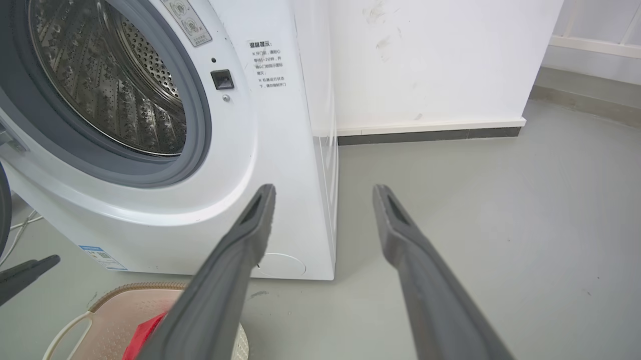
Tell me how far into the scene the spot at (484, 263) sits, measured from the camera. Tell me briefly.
Roughly 0.567 metres from the viewpoint.
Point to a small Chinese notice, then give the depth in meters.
(268, 65), 0.257 metres
